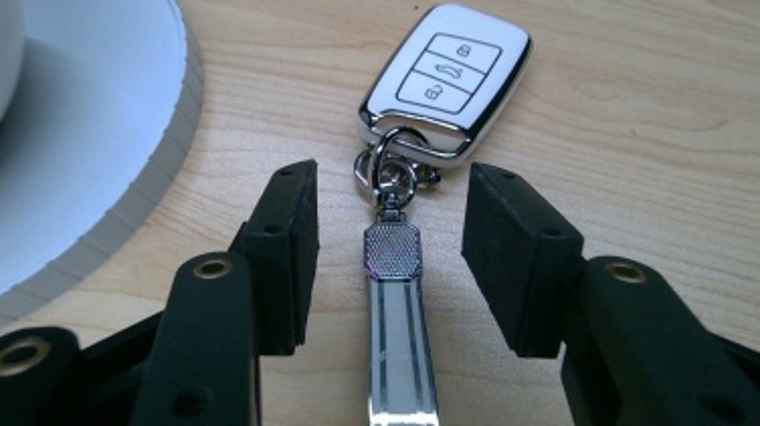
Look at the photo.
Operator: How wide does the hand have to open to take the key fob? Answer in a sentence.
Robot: The breadth of the key fob is about 38 mm.
